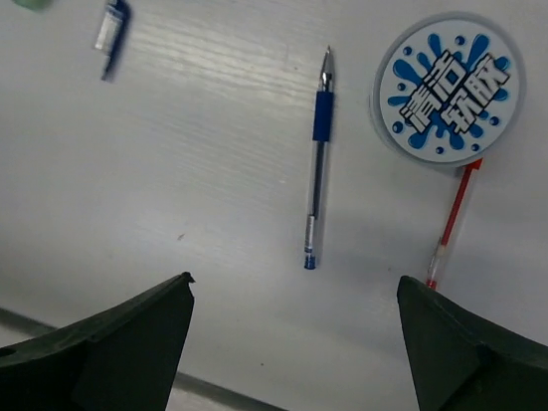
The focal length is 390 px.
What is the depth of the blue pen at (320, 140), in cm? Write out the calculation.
Physical size ≈ 13.8 cm
Edge pixels: (310, 269), (329, 47)
Size in the image = √((329 − 310)² + (269 − 47)²) = 223 px
Distance from the camera = focal length × physical size ÷ size in the image = 390 × 13.8 ÷ 223 = 24.1 cm
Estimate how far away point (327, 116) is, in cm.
23.6
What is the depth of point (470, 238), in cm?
24.9
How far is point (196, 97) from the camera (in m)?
0.246
